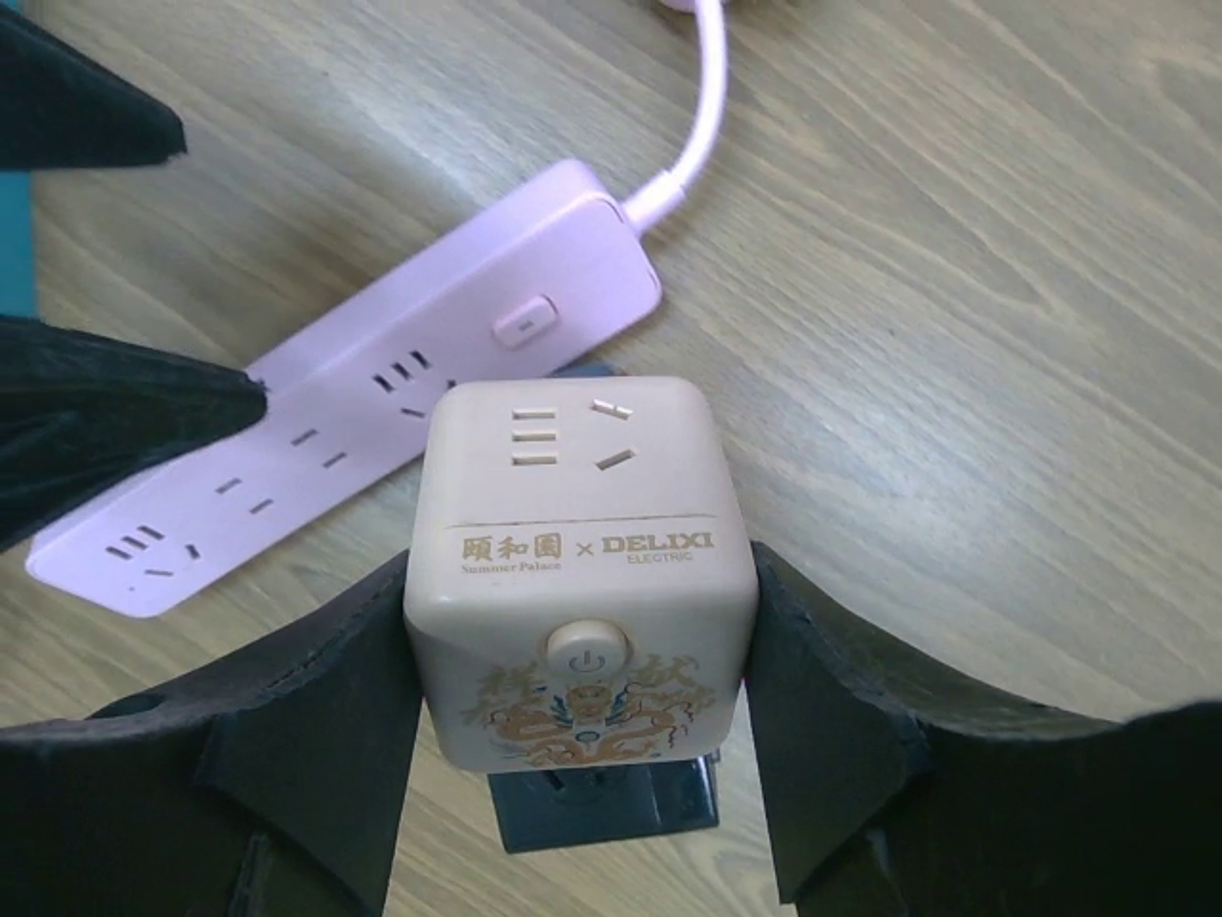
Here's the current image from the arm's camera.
How wide is the cream cube socket, for grasping purposes? (in millimeters) Just the number.
=> 54
I'd like the distance from the camera to the cream cube socket. (in millimeters) Just the number.
=> 118
